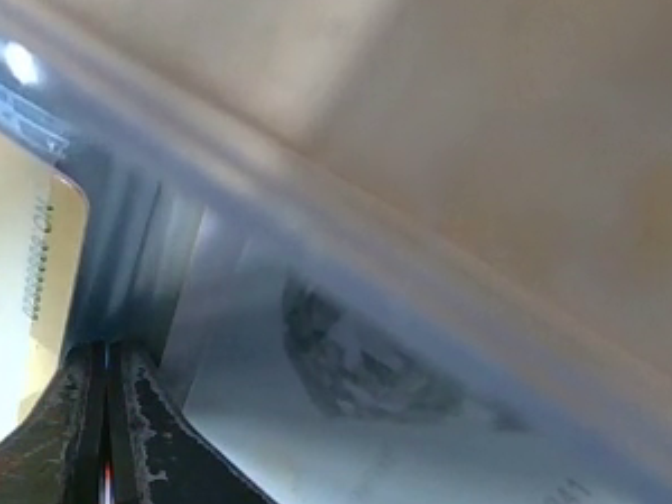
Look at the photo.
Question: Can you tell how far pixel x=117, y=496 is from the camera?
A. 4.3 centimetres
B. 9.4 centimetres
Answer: B. 9.4 centimetres

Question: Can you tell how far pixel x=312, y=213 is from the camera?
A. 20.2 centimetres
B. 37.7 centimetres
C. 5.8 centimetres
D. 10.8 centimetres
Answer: D. 10.8 centimetres

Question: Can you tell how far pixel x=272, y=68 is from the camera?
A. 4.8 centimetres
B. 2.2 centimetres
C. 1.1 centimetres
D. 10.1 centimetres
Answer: D. 10.1 centimetres

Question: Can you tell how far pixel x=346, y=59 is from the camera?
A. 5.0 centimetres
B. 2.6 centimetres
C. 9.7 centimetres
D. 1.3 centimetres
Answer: C. 9.7 centimetres

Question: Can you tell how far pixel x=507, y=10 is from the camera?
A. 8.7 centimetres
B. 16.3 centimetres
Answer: A. 8.7 centimetres

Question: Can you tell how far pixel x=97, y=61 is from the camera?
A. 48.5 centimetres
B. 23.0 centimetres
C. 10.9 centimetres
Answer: C. 10.9 centimetres

